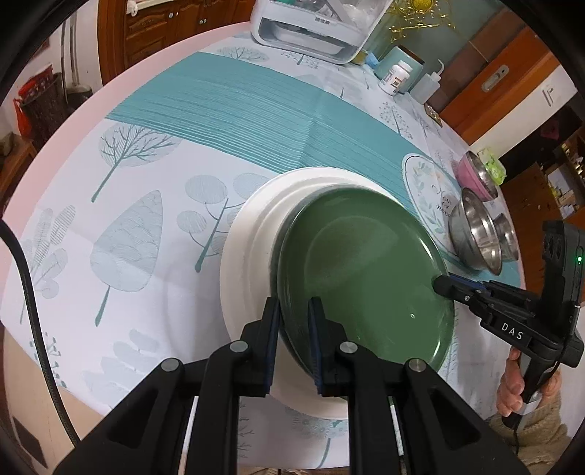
How far is the tablecloth at (146, 183) from me, looking through this camera? Write "skip" for anything that's not in the picture.
=> 16.0 centimetres
Does the photo show a green plate? Answer yes or no.
=> yes
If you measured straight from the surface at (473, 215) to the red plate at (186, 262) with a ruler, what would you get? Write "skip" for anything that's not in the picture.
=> skip
So how far away from us is the surface at (286, 214) in this picture?
=> 17.3 centimetres
Is a white plate in the frame? Answer yes or no.
=> yes
